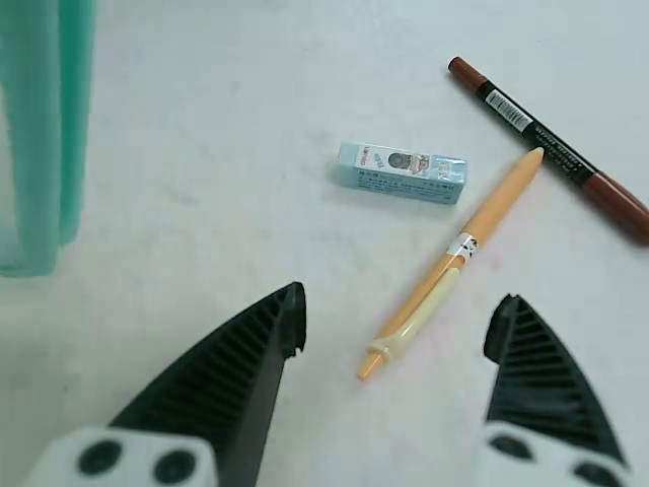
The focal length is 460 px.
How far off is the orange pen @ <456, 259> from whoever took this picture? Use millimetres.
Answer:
181 millimetres.
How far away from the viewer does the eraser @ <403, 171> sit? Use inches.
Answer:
7.7 inches.
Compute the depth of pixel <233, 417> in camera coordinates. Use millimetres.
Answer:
85 millimetres.
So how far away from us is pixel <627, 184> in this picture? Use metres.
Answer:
0.205 metres.
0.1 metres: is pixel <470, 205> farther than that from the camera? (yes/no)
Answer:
Yes.
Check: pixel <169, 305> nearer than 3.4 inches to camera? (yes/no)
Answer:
No.
